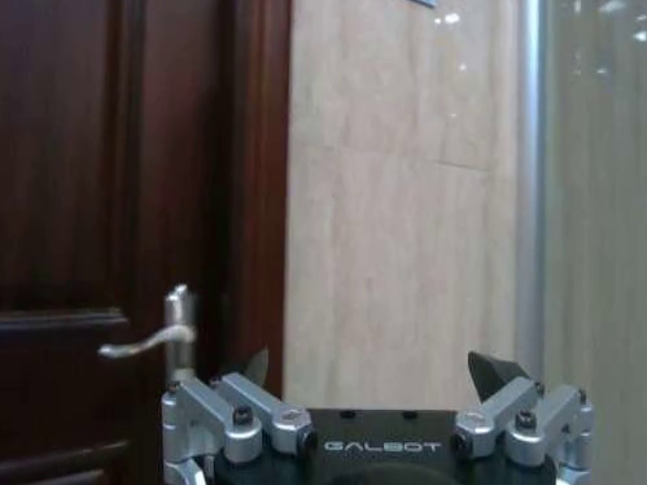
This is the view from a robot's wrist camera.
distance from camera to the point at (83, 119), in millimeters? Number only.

589

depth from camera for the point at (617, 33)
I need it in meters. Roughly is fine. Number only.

0.93

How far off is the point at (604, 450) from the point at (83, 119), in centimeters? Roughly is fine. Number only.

111

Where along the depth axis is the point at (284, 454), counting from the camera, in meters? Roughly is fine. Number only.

0.13

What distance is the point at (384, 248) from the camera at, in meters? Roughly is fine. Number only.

0.68

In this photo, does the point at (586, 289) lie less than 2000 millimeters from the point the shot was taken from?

yes

